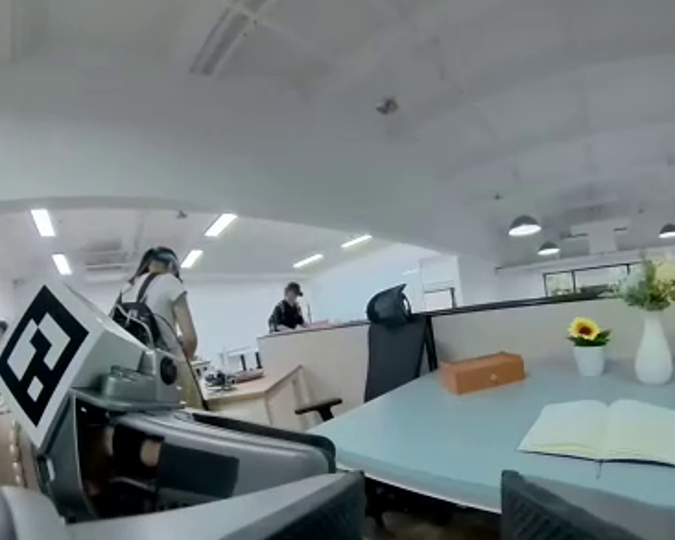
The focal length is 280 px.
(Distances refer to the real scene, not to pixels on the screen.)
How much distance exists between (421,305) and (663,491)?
5.940 m

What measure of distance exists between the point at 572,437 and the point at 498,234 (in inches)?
247.45

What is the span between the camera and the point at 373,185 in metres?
3.702

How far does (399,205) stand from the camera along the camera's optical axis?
3.999 meters

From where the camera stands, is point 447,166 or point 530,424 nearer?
point 530,424

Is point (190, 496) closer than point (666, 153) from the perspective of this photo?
Yes

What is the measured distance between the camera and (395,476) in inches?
16.08

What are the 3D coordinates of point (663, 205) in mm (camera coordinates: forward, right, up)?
(3181, 6016, 1795)

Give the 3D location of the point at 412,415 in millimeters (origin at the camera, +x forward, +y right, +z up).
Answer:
(618, 173, -363)

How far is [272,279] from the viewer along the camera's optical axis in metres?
6.219

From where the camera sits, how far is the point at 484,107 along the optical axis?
3163 mm

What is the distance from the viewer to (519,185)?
173.88 inches

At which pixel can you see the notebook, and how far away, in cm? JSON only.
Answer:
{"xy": [613, 430], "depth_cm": 25.6}

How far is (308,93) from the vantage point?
123.96 inches

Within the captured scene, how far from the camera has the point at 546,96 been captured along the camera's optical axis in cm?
274.2

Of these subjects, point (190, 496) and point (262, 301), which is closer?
point (190, 496)

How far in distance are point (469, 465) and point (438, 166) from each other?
4.630 metres

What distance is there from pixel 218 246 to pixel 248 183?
114.14 inches
